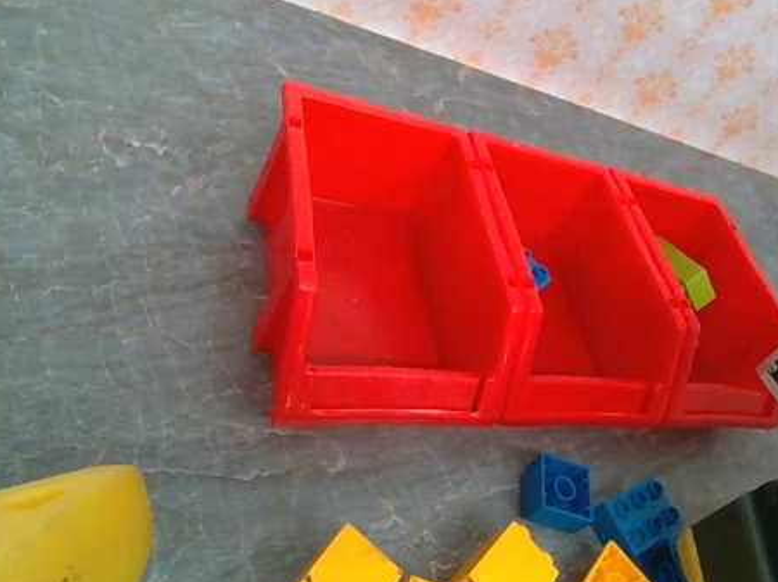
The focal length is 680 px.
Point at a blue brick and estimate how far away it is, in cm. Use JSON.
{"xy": [638, 518], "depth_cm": 38.0}
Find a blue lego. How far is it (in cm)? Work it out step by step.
Position in the image: (554, 484)
Opposite edges: (523, 483), (589, 502)
Apparent size = √((589 − 523)² + (502 − 483)²) = 69 px
Physical size ≈ 3.7 cm
Depth = focal length × physical size / apparent size = 680 × 3.7 / 69 = 36.5 cm
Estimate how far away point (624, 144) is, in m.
0.725
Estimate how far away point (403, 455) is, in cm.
35.6
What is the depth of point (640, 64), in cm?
74.2
